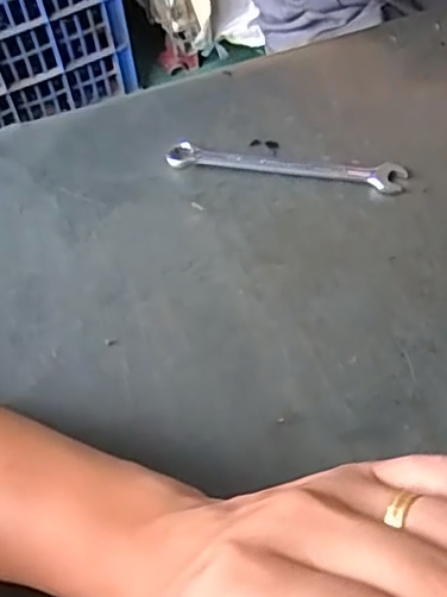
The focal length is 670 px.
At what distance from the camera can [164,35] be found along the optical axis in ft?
5.102

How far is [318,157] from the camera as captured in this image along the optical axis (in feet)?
1.602

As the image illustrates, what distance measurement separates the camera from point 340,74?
0.523 m

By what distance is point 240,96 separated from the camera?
520mm

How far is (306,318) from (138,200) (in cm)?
14.8

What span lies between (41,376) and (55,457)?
12.2cm

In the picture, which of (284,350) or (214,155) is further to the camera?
(214,155)

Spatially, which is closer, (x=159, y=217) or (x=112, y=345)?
(x=112, y=345)

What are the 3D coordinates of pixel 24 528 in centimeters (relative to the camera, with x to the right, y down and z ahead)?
(-7.4, 8.8, 27.1)

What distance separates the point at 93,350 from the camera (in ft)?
1.348

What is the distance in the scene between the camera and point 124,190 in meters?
0.482

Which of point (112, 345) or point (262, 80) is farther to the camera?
point (262, 80)

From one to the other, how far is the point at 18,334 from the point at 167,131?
0.595 ft

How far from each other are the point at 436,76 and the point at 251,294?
253 mm

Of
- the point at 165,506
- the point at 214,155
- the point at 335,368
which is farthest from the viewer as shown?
the point at 214,155

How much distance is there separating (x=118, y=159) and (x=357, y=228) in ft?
0.579

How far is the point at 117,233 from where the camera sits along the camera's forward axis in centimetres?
46.3

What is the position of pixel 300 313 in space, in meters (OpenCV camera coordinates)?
(0.049, 0.009, 0.415)

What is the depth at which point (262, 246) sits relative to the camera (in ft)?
1.460

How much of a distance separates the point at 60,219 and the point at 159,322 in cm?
10.7

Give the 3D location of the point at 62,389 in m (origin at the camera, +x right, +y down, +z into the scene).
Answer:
(-0.088, 0.051, 0.397)

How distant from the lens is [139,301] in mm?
429

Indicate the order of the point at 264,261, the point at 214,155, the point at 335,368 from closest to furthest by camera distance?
1. the point at 335,368
2. the point at 264,261
3. the point at 214,155
